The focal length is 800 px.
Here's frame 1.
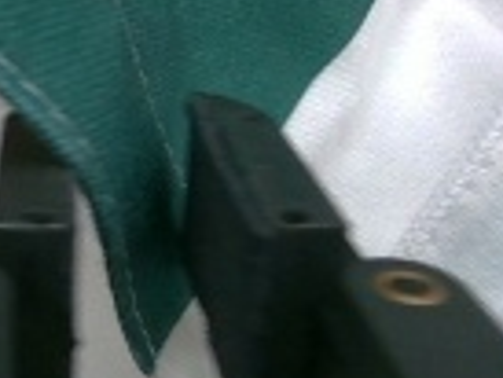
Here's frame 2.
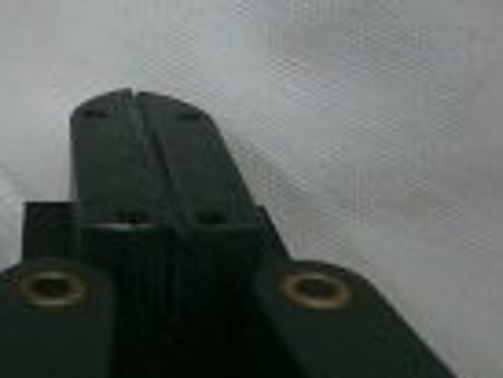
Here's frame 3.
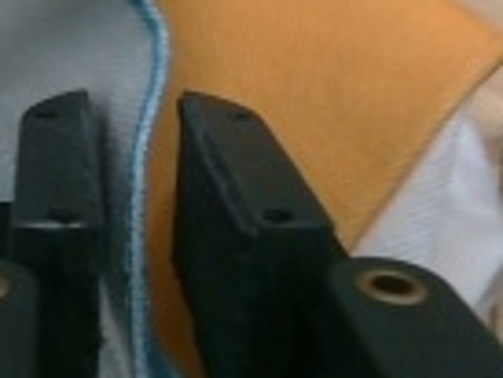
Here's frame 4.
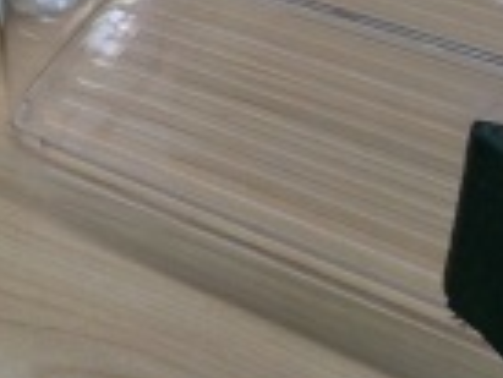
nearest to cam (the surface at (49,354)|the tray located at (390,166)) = the surface at (49,354)
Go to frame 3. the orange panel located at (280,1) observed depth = 11.6 centimetres
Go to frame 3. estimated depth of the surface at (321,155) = 10.2 centimetres
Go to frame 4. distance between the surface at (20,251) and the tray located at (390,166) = 10.6 centimetres
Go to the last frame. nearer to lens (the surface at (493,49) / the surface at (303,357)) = the surface at (303,357)
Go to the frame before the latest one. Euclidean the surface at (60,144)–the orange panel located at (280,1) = 4.7 centimetres
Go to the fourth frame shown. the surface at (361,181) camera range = 23.2 centimetres
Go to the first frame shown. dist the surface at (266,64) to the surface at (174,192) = 5.5 centimetres
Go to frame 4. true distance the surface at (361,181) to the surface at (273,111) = 3.3 centimetres
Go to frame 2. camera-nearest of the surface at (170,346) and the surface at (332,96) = the surface at (170,346)
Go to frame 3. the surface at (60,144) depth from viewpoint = 8.1 centimetres
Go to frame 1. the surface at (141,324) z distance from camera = 9.4 centimetres
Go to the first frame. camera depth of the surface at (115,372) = 16.4 centimetres
